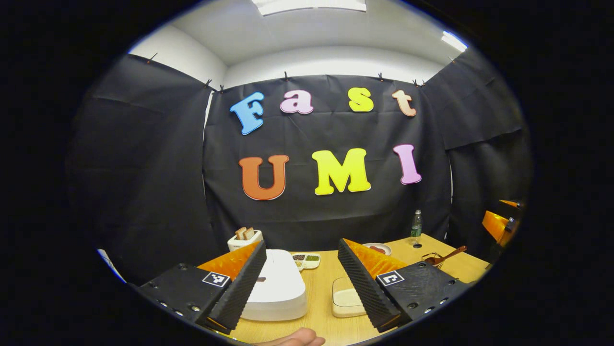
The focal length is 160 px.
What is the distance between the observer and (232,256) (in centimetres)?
10.0

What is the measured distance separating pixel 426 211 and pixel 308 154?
2.911 ft

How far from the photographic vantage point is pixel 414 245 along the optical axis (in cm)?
56.9

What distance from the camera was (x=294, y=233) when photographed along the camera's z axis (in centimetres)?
84.5

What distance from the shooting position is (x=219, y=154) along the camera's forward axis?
2.919 ft

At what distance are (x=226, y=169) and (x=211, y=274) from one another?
944 millimetres

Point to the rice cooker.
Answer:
(277, 284)

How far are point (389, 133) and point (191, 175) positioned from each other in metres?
1.283

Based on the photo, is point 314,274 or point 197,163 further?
point 197,163

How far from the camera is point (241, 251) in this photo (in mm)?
111

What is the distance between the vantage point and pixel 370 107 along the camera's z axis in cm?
89.5

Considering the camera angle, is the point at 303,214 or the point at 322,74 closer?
the point at 303,214

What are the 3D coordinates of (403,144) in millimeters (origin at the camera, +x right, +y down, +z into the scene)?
(630, -226, 839)

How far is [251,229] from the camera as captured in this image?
68.4 cm

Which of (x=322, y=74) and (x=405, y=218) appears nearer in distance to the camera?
(x=405, y=218)

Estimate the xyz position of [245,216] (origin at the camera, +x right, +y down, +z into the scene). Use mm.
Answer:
(-371, 279, 849)

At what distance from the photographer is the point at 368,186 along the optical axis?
87.1 centimetres

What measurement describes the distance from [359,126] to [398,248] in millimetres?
851
